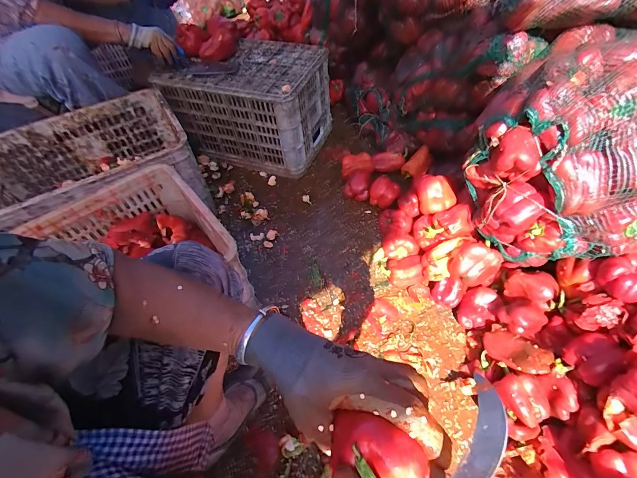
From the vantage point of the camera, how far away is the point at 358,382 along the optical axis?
0.242 metres

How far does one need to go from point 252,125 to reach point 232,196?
241mm

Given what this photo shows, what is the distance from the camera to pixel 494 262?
27.79 inches

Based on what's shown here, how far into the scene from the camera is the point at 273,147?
101.7cm

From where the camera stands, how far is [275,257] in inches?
35.69

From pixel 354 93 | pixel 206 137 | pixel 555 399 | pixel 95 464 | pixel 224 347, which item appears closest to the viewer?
pixel 224 347

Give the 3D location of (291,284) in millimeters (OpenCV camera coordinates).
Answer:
(-73, 124, 846)

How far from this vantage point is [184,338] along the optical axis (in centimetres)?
29.5

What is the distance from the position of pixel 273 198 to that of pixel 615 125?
0.823 m

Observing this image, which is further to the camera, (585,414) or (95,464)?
(585,414)

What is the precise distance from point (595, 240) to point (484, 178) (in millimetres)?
216

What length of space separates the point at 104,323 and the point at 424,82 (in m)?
0.939

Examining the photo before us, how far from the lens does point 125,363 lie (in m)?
0.347

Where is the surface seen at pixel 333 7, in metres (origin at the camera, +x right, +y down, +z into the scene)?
(0.053, -0.831, 1.124)

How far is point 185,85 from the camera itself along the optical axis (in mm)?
948

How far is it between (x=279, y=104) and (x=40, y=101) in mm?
847

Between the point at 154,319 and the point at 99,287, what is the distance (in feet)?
0.173

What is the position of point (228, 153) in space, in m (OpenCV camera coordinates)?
(-0.325, -0.307, 1.129)

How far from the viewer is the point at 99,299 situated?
265mm

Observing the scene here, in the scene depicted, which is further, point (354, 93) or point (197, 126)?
point (354, 93)

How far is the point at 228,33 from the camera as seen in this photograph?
1009 mm

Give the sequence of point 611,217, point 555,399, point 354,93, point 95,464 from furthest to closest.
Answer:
1. point 354,93
2. point 555,399
3. point 611,217
4. point 95,464

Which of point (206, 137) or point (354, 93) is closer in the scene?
point (206, 137)
